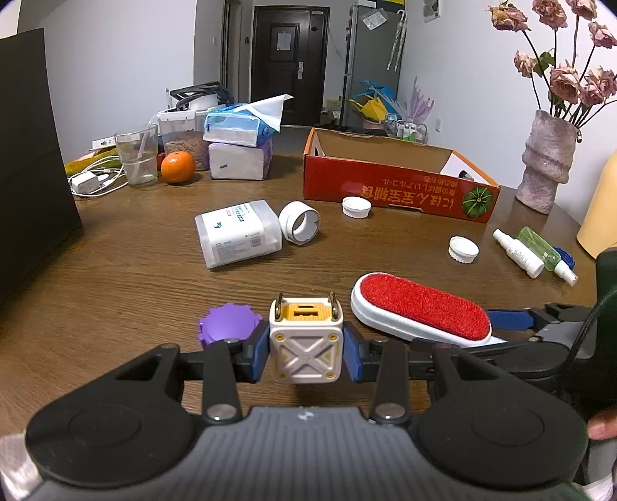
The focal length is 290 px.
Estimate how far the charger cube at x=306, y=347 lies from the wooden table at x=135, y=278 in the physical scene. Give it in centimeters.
The distance is about 23.2 centimeters.
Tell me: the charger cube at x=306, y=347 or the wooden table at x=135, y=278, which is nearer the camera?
I'd say the charger cube.
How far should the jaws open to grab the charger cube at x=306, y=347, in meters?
About 0.035 meters.
